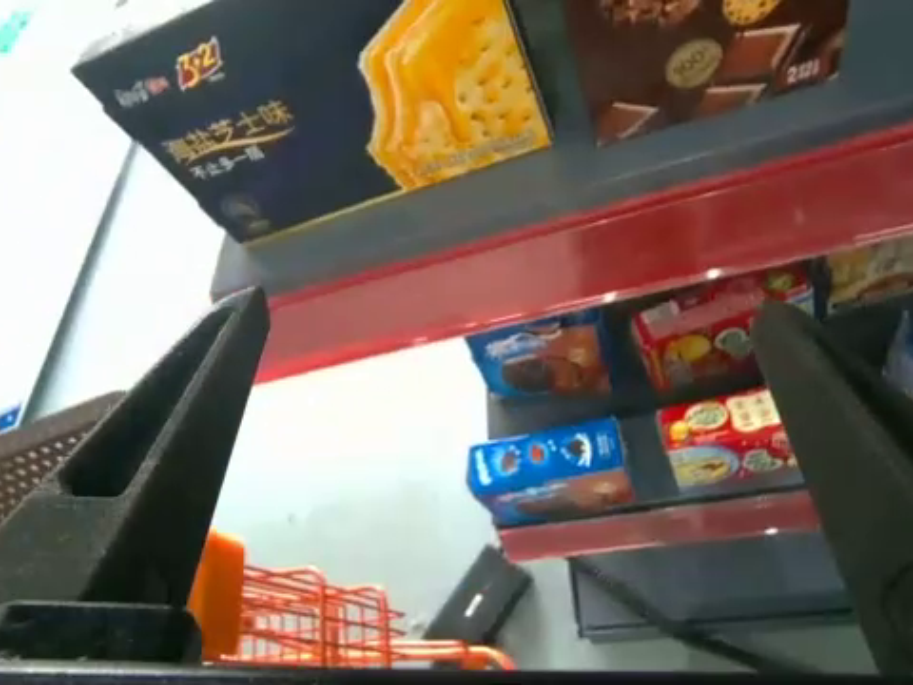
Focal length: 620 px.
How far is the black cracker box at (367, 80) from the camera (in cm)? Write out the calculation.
Actual size ≈ 16.0 cm
Edge pixels: (145, 147), (514, 36)
Size in the image = √((514 - 145)² + (147 - 36)²) = 385 px
Depth = focal length × actual size / size in the image = 620 × 16.0 / 385 = 25.8 cm
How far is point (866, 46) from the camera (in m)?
0.229
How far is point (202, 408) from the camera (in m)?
0.097
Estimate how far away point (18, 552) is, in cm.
7.1
